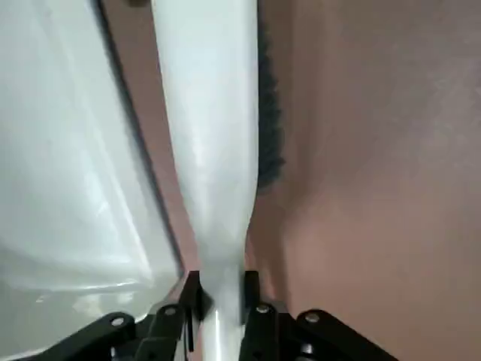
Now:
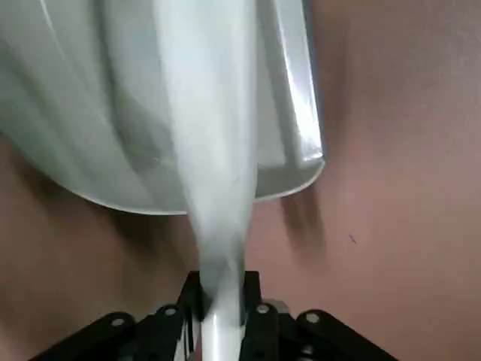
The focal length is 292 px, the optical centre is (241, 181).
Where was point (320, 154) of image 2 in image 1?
[176, 270]
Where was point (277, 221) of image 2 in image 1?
hidden
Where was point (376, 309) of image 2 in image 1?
out of view
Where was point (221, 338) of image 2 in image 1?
moved
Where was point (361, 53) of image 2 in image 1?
hidden
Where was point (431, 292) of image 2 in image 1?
out of view
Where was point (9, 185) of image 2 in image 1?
out of view
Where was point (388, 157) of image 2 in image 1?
hidden
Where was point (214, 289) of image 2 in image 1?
moved
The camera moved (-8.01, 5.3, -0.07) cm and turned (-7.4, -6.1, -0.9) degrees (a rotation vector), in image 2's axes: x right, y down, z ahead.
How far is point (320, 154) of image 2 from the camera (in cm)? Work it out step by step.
In image 1: (176, 270)
Lens distortion: small
Without the rotation = (176, 270) rotated by (7.4, 6.1, 0.9) degrees = (208, 228)
Parallax in x = 208 − 320 = -112 px
Pixels from centre = 208 − 241 = -33 px
Depth = (focal length × move right − pixels from centre × move ahead) ÷ parallax = (292 × (-8.01) − (-33) × (-0.07)) ÷ (-112) = (-2338.92 − 2.31) ÷ (-112) = -2341.23 ÷ (-112) = 20.9 cm
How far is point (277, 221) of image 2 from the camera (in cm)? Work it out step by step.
In image 1: hidden, so can't triangulate
Depth by eye ≈ 23.8 cm
